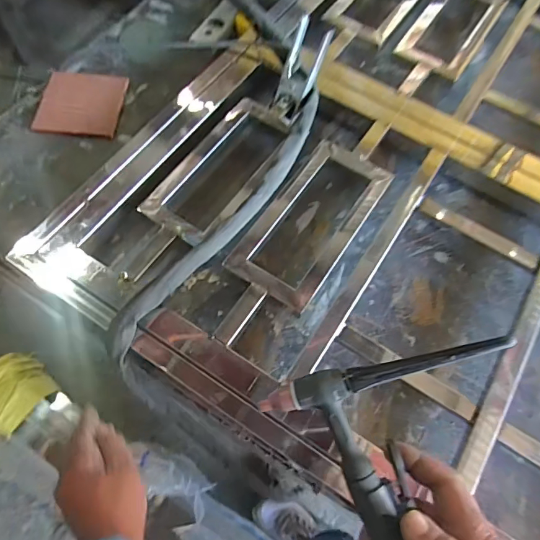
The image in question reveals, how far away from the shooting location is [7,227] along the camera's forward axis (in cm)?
63.9

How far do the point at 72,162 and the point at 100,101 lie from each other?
12.9 centimetres

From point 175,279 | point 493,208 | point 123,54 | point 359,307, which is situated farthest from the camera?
point 123,54

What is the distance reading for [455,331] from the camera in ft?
1.992

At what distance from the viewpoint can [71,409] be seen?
1155mm

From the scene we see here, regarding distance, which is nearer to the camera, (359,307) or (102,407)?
(359,307)

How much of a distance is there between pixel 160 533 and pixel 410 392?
700mm

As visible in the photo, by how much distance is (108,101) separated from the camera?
747 mm

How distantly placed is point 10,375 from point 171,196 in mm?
747

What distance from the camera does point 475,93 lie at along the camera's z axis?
0.720 meters

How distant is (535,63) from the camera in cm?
81.5

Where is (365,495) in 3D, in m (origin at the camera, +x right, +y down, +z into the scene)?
(0.062, 0.147, 0.279)

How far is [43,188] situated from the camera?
67.6 centimetres

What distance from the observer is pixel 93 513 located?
38.7cm

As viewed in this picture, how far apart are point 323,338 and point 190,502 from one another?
0.661 m

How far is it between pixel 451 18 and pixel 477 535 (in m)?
0.954

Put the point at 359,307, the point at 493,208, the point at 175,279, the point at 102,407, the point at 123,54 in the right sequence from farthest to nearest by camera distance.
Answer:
1. the point at 102,407
2. the point at 123,54
3. the point at 493,208
4. the point at 359,307
5. the point at 175,279

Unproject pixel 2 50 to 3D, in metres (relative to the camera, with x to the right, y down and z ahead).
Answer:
(-0.994, -0.814, 1.589)

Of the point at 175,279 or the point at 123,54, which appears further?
the point at 123,54

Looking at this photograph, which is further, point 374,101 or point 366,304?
point 374,101

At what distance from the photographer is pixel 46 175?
0.686 m

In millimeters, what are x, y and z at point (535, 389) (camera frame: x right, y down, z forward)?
(353, 158, 573)

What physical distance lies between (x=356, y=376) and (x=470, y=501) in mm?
109
